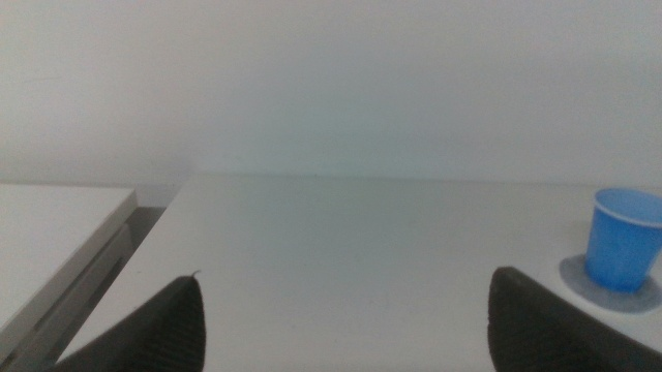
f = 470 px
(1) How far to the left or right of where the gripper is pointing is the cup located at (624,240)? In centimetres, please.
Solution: With respect to the gripper tips, the lateral displacement of the cup located at (624,240) is 24.5 cm right.
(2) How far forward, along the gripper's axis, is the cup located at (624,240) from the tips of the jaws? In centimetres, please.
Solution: The approach depth from the fingertips to the cup located at (624,240) is about 25.0 cm.
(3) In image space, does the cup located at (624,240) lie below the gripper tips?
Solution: No.
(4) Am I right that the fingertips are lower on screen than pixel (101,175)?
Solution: Yes.
